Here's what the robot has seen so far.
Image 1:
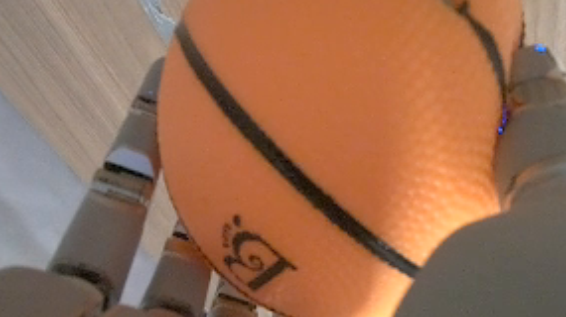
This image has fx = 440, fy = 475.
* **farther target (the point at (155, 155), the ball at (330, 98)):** the point at (155, 155)
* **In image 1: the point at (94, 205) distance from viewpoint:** 11 cm
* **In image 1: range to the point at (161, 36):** 27 cm
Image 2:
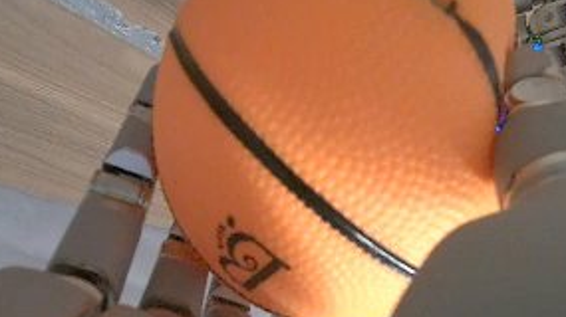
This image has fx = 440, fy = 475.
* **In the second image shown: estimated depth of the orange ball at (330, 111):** 9 cm
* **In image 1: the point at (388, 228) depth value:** 9 cm
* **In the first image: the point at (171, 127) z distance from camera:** 11 cm
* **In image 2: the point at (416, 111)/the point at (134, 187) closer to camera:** the point at (416, 111)
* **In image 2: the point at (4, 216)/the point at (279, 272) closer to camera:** the point at (279, 272)
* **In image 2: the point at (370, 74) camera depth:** 9 cm
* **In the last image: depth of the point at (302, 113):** 9 cm
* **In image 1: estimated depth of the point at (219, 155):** 10 cm
